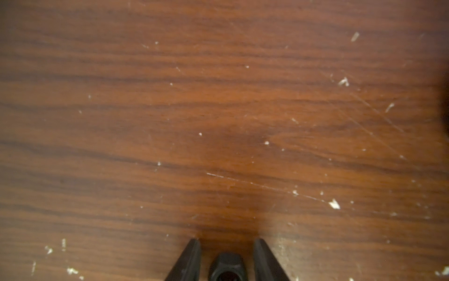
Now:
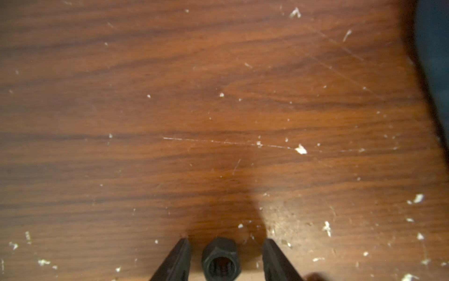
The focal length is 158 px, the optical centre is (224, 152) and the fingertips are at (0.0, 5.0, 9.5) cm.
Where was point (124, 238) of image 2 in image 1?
[152, 261]
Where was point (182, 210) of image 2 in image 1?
[212, 244]
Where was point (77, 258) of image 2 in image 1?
[104, 273]
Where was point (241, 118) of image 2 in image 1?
[281, 167]
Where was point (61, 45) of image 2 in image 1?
[132, 79]
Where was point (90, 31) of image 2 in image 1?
[160, 72]
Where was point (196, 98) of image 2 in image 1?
[243, 142]
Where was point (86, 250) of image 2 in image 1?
[114, 266]
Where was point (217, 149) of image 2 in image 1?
[254, 191]
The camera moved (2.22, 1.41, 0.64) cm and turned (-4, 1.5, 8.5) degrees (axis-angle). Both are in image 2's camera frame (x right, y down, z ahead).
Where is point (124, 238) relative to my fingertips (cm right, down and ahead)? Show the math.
Same point in image 1: (152, 261)
Lens distortion: small
With the camera's turn undone = (152, 261) rotated by (4, -1.5, -8.5) degrees = (166, 256)
Disparity in x = 166 − 124 = 42 px
Pixels from centre = 166 − 224 = -58 px
Depth = (focal length × move right − pixels from centre × move ahead) / disparity = (158 × 2.22 − (-58) × 0.64) / 42 = (350.76 − (-37.12)) / 42 = 387.88 / 42 = 9.2 cm
Right of the camera ≈ -5.9 cm
Down from the camera ≈ 4.7 cm
From the fingertips = (right, down, depth) − fingertips = (-5.9, 4.7, 9.2) − (0.0, 5.0, 9.5) = (-5.9, -0.3, -0.3) cm
Between the fingers? no
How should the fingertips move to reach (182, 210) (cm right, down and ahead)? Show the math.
Same point in image 1: (212, 244)
Lens distortion: small
With the camera's turn undone = (212, 244) rotated by (4, -1.5, -8.5) degrees = (221, 231)
Disparity in x = 221 − 182 = 39 px
Pixels from centre = 221 − 224 = -3 px
Depth = (focal length × move right − pixels from centre × move ahead) / disparity = (158 × 2.22 − (-3) × 0.64) / 39 = (350.76 − (-1.92)) / 39 = 352.68 / 39 = 9.0 cm
Right of the camera ≈ -2.4 cm
Down from the camera ≈ 3.1 cm
From the fingertips = (right, down, depth) − fingertips = (-2.4, 3.1, 9.0) − (0.0, 5.0, 9.5) = (-2.4, -1.9, -0.5) cm
Between the fingers? no
